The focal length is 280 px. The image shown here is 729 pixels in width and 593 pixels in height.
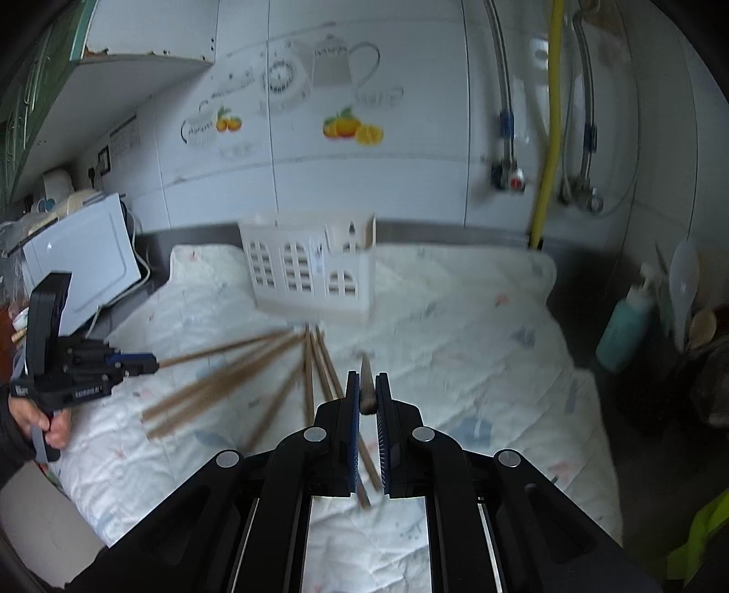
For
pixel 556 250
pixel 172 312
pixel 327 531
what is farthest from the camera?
pixel 172 312

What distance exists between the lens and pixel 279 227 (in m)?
0.338

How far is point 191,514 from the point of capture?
0.042m

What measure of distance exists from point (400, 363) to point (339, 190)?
0.977ft

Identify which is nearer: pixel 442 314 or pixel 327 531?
pixel 327 531

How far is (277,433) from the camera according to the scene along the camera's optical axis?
0.801ft

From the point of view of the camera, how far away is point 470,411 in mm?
257

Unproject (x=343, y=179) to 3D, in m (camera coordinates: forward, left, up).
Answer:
(0.427, 0.033, 0.214)

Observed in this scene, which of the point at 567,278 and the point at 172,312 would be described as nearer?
the point at 567,278

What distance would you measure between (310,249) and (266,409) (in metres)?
0.200

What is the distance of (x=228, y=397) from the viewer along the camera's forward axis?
28.0 cm

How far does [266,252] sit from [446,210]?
28.3cm

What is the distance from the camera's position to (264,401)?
0.277m

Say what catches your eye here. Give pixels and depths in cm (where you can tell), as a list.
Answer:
- teal bottle [623,328]
- cream plastic utensil holder [310,274]: 36.7 cm
- quilted cloth [455,319]: 39.5 cm
- yellow pipe [553,114]: 25.1 cm
- white appliance [82,260]

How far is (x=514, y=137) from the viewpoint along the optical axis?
0.297 meters

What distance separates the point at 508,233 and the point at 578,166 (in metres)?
0.173

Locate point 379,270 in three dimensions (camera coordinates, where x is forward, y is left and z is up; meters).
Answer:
(0.461, -0.025, 0.066)

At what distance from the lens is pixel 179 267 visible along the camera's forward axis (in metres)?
0.549
